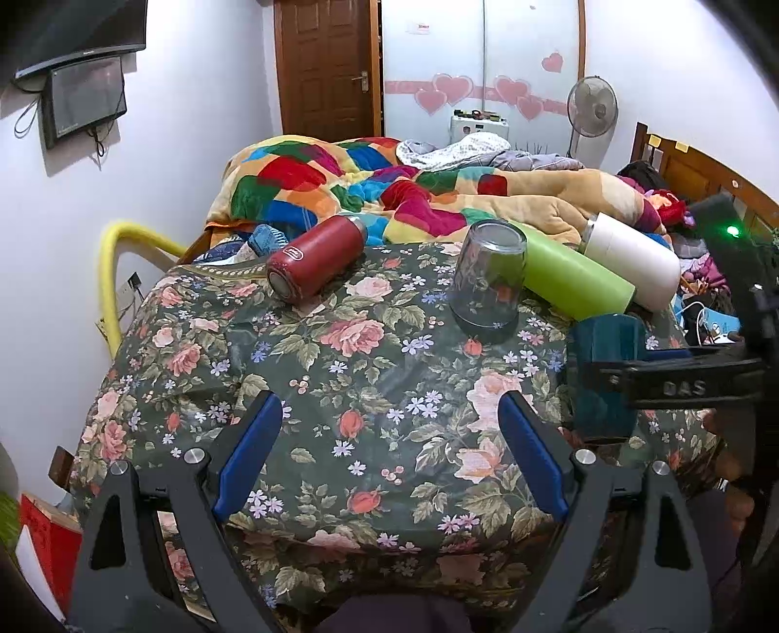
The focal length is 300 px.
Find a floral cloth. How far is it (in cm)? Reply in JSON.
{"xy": [390, 482], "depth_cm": 17.9}
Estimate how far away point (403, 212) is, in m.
0.581
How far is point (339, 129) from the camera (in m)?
2.281
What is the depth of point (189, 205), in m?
1.276
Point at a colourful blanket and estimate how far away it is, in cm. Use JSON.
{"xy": [287, 183], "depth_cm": 62.7}
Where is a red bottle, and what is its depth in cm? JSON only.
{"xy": [298, 269], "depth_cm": 27.7}
